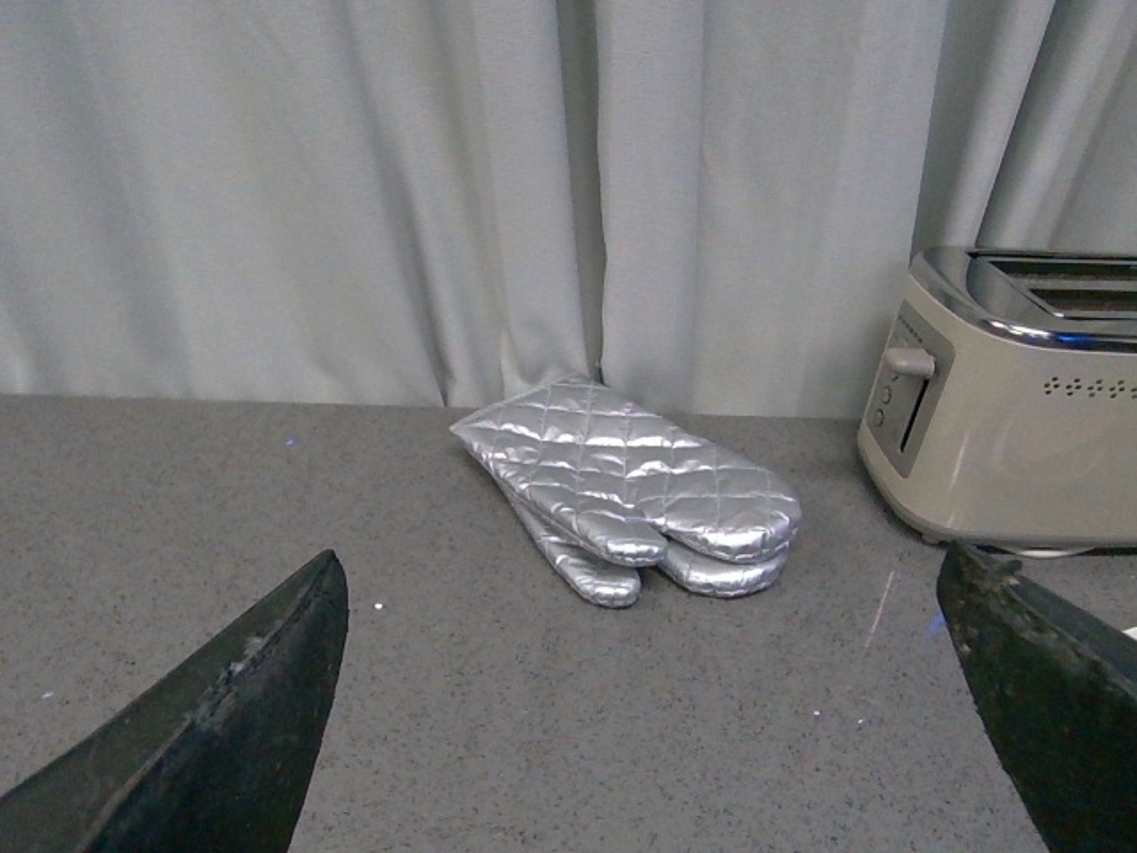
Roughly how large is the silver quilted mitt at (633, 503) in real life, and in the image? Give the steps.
Actual span ~ 28.0 cm
Endpoints: (467, 417), (774, 577)
Apparent span = sqrt((774 - 467)**2 + (577 - 417)**2) = 346 px
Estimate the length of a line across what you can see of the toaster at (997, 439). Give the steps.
Actual span ~ 23.5 cm
Endpoints: (997, 251), (997, 546)
Apparent span = 546 - 251 = 295 px
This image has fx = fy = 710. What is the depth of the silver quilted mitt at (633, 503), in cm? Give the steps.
Distance = focal length * actual span / apparent span = 710 * 28.0 / 346 = 57.5 cm
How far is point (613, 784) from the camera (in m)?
0.369
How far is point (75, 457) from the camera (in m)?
0.603
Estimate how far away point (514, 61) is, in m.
0.509
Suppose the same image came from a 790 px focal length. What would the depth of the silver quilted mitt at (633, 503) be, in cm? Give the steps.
Distance = focal length * actual span / apparent span = 790 * 28.0 / 346 = 63.9 cm
